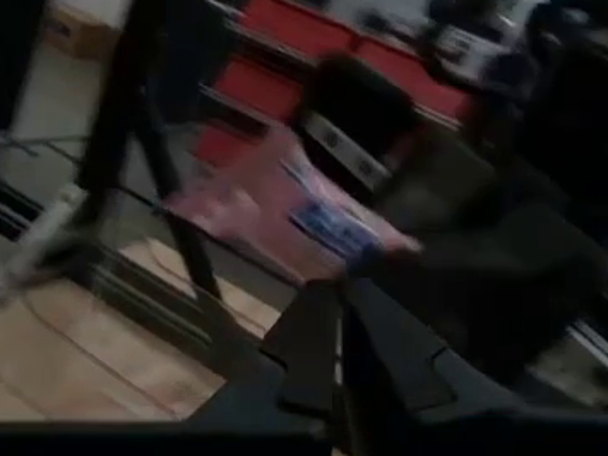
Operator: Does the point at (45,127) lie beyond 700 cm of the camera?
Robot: No.
